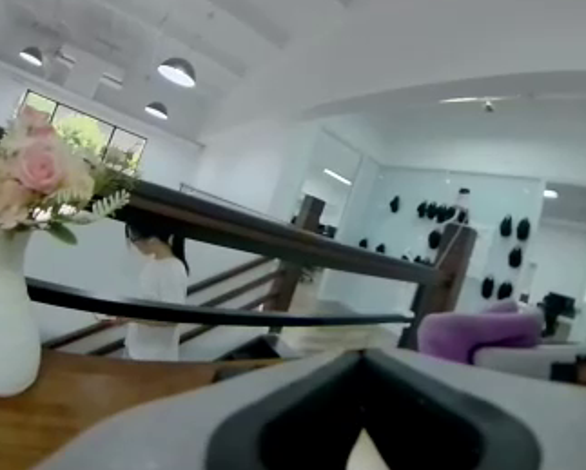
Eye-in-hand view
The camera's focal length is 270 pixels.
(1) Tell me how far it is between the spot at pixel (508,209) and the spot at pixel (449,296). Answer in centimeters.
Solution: 275.1 cm
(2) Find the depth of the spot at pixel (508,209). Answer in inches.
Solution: 120.0 in
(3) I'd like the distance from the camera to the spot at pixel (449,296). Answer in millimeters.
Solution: 1398 mm
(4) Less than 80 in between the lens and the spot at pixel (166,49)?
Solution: no
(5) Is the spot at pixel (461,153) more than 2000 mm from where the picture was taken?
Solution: yes
